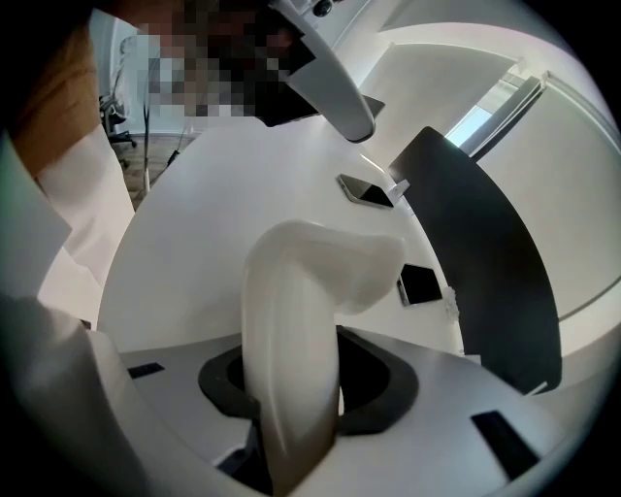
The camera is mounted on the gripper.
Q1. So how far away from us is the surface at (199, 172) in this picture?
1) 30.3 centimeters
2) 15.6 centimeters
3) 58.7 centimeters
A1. 2

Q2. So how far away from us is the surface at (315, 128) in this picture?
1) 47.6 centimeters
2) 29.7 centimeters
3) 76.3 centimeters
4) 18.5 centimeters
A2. 1

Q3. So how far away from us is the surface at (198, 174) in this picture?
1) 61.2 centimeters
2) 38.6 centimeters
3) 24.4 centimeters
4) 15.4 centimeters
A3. 4

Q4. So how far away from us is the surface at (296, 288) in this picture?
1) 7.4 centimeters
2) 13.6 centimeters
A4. 1

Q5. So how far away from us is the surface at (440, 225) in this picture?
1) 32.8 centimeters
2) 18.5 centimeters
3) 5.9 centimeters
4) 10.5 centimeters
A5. 1

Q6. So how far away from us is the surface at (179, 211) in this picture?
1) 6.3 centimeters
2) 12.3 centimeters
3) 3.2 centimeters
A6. 2

